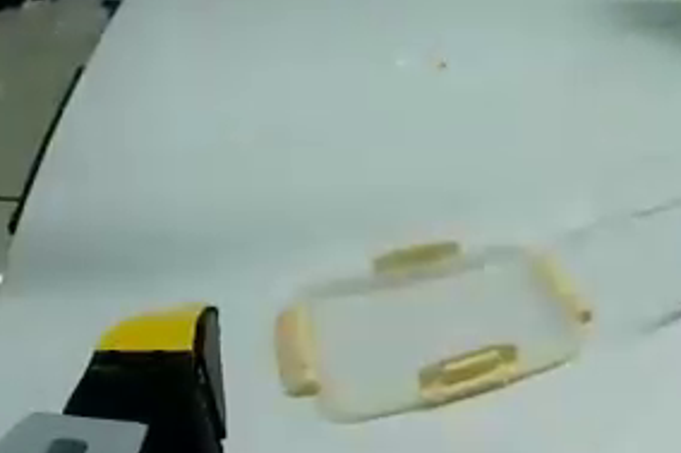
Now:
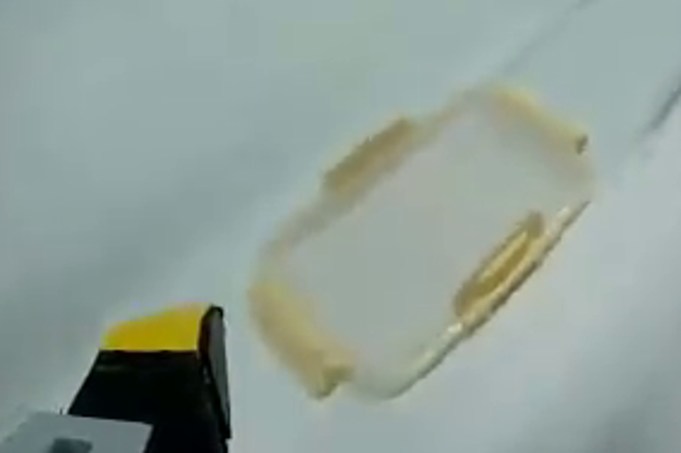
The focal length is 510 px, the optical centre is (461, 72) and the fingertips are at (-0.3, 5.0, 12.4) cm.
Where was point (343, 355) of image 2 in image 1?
[320, 376]
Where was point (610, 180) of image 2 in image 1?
[596, 351]
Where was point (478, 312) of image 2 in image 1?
[439, 395]
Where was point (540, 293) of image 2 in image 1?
[492, 405]
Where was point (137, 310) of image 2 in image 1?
[158, 304]
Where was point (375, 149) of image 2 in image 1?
[421, 255]
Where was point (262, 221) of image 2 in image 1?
[313, 271]
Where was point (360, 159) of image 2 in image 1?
[405, 257]
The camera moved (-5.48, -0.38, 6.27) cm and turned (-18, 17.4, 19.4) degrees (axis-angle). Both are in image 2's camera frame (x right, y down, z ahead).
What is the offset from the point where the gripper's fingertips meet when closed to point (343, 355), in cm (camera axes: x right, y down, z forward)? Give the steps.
Match in image 1: (320, 376)
Lens distortion: too large to triangulate
Depth ≈ 21.1 cm
Right of the camera ≈ -5.6 cm
Down from the camera ≈ 13.5 cm
Offset = (right, down, depth) - fingertips = (-5.6, 13.5, 21.1) - (-0.3, 5.0, 12.4) = (-5.3, 8.5, 8.7) cm
If I closed now, would that point be between the fingertips? no
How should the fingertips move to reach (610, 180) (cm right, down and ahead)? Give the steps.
Match in image 1: (596, 351)
Lens distortion: too large to triangulate
Depth ≈ 28.2 cm
Right of the camera ≈ 8.6 cm
Down from the camera ≈ 6.3 cm
Offset = (right, down, depth) - fingertips = (8.6, 6.3, 28.2) - (-0.3, 5.0, 12.4) = (8.9, 1.3, 15.8) cm
If I closed now, would that point be between the fingertips? no
